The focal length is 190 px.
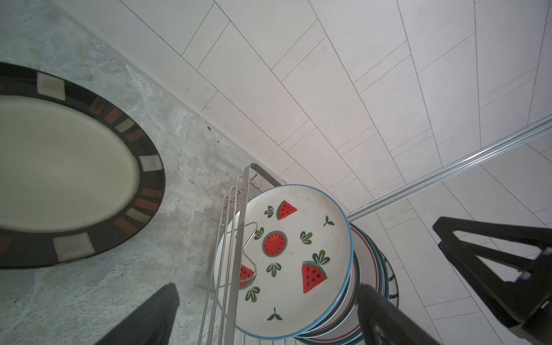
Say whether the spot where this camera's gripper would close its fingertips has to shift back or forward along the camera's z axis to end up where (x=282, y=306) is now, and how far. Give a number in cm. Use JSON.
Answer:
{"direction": "forward", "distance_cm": 14.5}

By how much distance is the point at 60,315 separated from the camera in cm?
17.0

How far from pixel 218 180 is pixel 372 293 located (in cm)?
35.8

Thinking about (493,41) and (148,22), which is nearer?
(148,22)

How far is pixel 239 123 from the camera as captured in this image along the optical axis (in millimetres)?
552

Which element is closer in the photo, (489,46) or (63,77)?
(63,77)

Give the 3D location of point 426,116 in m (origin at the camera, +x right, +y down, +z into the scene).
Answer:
(0.471, -0.181, 0.570)

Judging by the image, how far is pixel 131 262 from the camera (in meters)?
0.227

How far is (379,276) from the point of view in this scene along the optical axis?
0.280 metres

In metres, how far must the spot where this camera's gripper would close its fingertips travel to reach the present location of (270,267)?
0.196

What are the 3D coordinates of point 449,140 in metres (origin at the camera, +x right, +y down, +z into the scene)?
(0.600, -0.128, 0.636)

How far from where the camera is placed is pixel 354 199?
0.821m

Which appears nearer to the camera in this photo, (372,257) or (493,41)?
(372,257)

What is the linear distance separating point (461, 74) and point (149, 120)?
2.395 feet

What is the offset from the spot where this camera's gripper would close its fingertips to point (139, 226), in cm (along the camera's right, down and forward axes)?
(-15.5, 0.0, 13.6)

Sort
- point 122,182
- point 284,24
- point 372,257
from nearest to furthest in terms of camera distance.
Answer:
point 122,182, point 372,257, point 284,24

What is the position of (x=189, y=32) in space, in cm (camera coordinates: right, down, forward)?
(-16.4, -29.3, 40.5)

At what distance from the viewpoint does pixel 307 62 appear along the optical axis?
45.7cm

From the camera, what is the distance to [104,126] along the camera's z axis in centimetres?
26.5

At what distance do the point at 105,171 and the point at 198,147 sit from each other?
0.598 ft

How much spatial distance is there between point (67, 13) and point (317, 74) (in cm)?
47.8

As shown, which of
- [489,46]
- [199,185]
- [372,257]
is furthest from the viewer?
[489,46]

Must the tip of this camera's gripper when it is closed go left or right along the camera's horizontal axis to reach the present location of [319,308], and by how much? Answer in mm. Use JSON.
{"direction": "right", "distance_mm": 58}

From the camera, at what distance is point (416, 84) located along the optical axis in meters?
0.502

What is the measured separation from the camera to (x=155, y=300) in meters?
0.078

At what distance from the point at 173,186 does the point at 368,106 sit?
0.532 meters

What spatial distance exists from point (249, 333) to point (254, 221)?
0.474 feet
